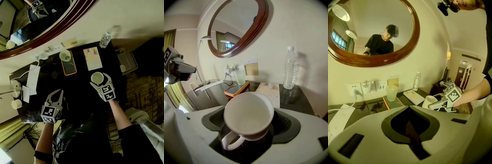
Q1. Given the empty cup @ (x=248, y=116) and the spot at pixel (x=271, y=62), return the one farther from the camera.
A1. the spot at pixel (x=271, y=62)

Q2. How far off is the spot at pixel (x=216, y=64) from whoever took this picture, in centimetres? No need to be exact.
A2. roughly 58 centimetres

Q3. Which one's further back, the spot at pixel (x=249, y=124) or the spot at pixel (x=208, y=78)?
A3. the spot at pixel (x=208, y=78)

